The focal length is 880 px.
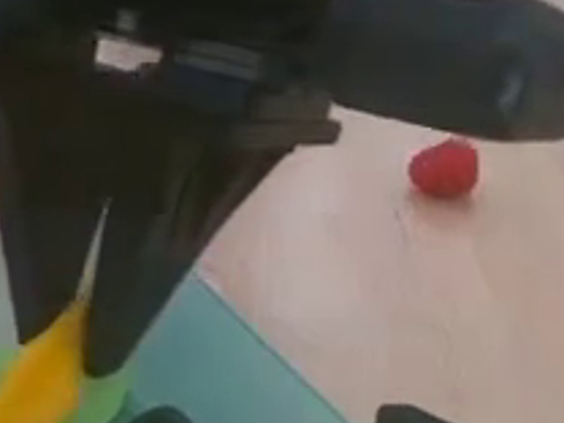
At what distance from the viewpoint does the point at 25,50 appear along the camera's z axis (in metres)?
0.184

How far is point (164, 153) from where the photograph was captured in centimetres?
18.6

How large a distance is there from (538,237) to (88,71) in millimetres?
234

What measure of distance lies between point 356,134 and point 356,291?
111 mm

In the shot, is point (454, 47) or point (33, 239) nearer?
point (454, 47)

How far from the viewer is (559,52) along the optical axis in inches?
5.70

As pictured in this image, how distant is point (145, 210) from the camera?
0.192 m

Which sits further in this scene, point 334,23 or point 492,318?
point 492,318

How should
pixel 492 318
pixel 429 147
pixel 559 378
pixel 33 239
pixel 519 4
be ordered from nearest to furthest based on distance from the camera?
pixel 519 4 < pixel 33 239 < pixel 559 378 < pixel 492 318 < pixel 429 147

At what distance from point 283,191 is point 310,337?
0.298ft

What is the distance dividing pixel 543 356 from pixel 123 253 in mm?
180

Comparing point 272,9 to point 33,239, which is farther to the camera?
point 33,239

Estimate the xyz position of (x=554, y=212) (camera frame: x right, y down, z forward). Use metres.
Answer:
(0.108, 0.002, 0.393)

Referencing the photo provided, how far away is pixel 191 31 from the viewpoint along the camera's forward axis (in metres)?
0.179

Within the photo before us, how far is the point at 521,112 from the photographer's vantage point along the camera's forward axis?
0.147 meters

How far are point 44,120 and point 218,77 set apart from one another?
0.149ft

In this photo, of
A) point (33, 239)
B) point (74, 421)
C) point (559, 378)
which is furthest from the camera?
point (559, 378)

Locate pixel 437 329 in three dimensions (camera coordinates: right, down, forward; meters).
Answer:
(0.054, 0.043, 0.330)

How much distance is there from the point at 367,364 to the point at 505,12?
18.7cm

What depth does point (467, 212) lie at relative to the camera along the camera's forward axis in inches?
15.34

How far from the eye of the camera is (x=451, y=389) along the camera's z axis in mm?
306

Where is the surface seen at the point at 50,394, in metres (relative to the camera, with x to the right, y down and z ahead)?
(-0.057, 0.045, 0.209)

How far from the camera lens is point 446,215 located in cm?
38.7
